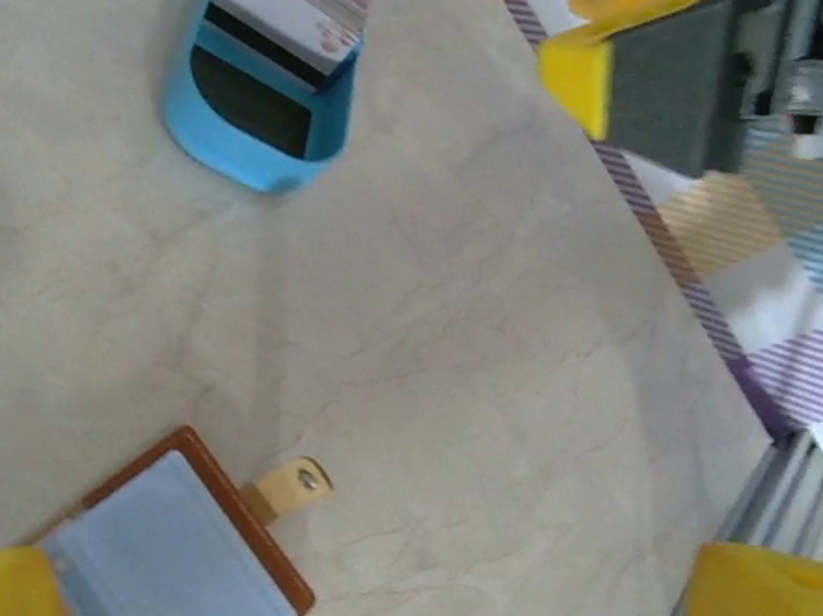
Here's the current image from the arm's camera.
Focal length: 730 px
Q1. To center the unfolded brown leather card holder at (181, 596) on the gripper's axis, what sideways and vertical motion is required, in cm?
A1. Move 7.6cm to the left and 16.9cm down.

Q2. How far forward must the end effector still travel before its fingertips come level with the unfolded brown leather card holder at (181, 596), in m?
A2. I'd say 0.153m.

